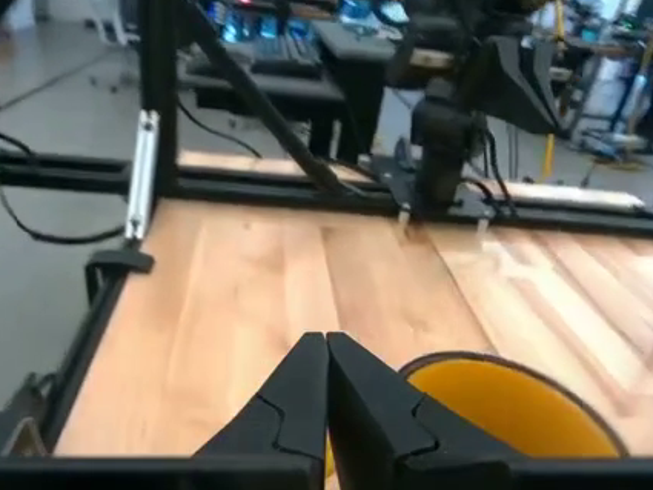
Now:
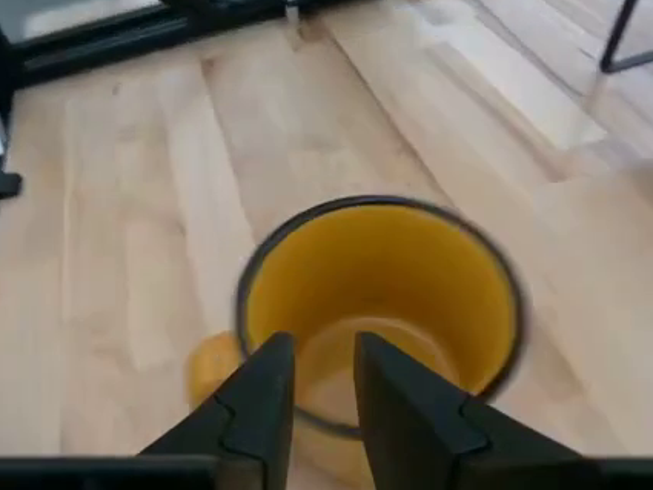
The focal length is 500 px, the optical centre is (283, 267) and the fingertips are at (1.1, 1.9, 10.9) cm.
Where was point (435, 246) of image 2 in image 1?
[533, 401]
